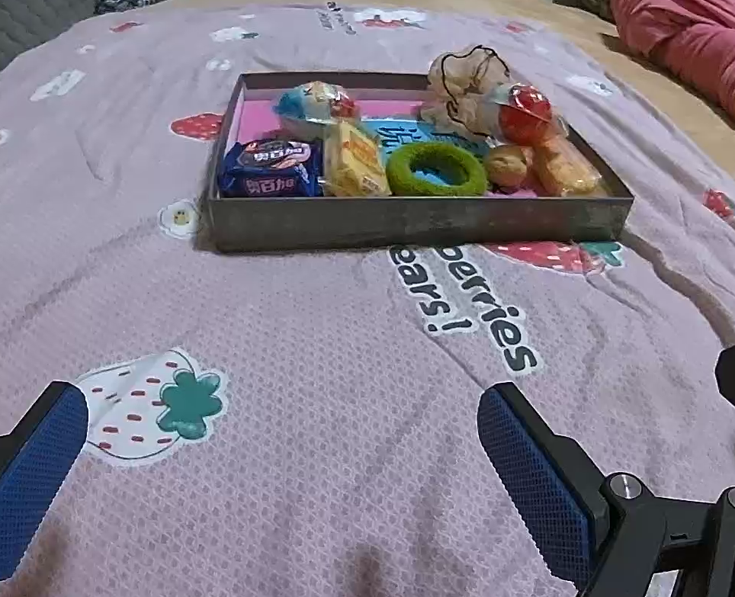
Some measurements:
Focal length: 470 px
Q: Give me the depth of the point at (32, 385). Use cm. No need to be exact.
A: The camera is 18 cm from the point at (32, 385).
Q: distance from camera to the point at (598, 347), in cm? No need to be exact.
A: The camera is 23 cm from the point at (598, 347).
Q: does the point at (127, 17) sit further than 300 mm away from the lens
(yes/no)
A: yes
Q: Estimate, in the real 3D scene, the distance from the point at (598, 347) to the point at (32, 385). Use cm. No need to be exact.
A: Best guess: 29 cm.
